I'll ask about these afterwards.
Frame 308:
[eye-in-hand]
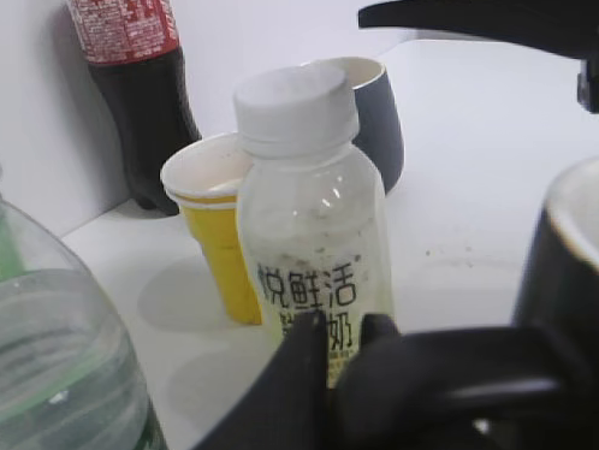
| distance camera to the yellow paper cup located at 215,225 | 0.28 m |
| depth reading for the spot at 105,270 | 0.39 m |
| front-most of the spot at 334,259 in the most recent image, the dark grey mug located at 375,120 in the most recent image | The spot at 334,259 in the most recent image |
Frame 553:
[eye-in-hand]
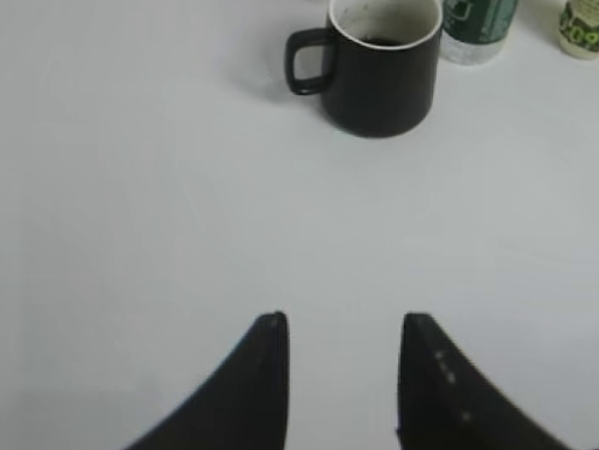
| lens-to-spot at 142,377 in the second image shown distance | 0.35 m |
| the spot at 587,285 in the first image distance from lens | 0.07 m |
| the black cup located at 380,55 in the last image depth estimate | 0.39 m |
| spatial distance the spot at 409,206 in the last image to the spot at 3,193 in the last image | 0.28 m |
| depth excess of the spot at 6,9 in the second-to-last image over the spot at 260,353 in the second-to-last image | 0.08 m |
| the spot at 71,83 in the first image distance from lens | 0.42 m |
